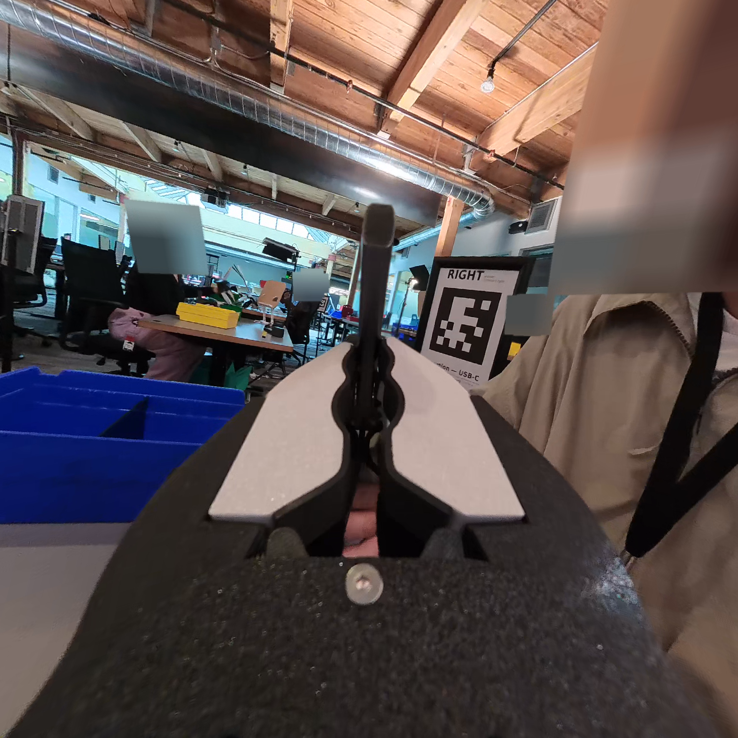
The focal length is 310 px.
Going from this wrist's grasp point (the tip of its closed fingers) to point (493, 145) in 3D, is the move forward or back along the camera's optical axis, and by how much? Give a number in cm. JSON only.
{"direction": "forward", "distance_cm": 339.4}

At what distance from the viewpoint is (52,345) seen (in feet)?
9.851

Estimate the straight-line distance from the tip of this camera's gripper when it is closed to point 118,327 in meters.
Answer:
2.286

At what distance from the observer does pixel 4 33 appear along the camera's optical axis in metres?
2.881

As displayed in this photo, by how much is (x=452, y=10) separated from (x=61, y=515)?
3.435 metres

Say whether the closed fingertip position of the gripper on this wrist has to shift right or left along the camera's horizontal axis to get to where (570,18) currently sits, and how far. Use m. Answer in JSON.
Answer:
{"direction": "right", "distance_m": 1.523}

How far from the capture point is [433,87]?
3209mm

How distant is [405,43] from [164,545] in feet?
13.457

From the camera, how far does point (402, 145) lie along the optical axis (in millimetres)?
3958

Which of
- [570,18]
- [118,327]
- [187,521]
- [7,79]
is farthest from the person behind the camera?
[7,79]

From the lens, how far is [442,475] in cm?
7.1

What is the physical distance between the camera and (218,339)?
1606mm

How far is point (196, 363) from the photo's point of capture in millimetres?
2128

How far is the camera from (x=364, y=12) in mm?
2619

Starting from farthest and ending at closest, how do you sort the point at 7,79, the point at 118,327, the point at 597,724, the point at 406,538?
the point at 7,79, the point at 118,327, the point at 406,538, the point at 597,724

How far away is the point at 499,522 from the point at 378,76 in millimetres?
4446

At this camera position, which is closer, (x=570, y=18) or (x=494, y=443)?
(x=494, y=443)

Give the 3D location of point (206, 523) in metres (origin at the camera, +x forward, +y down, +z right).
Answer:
(0.061, 0.031, -0.032)

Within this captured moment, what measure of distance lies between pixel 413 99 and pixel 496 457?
395.7 centimetres

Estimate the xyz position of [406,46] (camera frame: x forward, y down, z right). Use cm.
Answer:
(284.9, -296.9, 34.5)

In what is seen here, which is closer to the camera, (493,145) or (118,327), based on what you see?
(118,327)

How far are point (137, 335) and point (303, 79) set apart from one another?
10.995 ft

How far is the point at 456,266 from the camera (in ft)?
2.291

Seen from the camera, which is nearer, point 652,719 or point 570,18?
point 652,719

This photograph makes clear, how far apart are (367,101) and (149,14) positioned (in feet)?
6.900

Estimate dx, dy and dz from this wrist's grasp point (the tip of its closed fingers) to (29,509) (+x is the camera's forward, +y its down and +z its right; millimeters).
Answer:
(159, 147, -330)

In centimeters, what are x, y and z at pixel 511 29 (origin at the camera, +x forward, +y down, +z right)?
(249.7, -273.9, 114.6)
